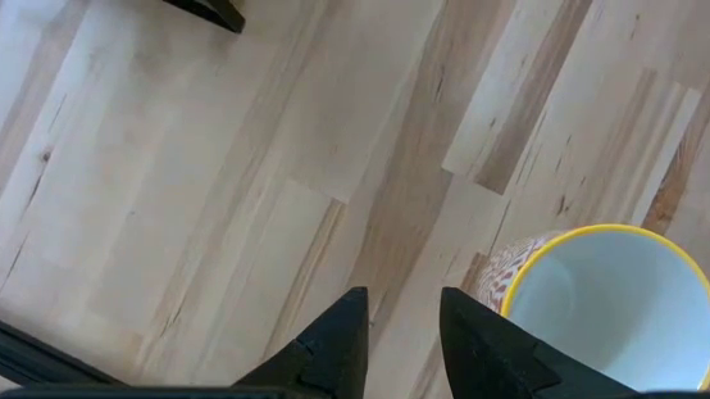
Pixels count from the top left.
Prompt: If a marble started at the yellow-rimmed white mug and rolled straight toward the right edge of the photo, would it cross the photo's centre line?
(A) yes
(B) no
Response: (B) no

Prompt: Suppose a camera move to centre the yellow-rimmed white mug is too large. Which side of centre will the yellow-rimmed white mug end up on, left or right?
(A) right
(B) left
Response: (B) left

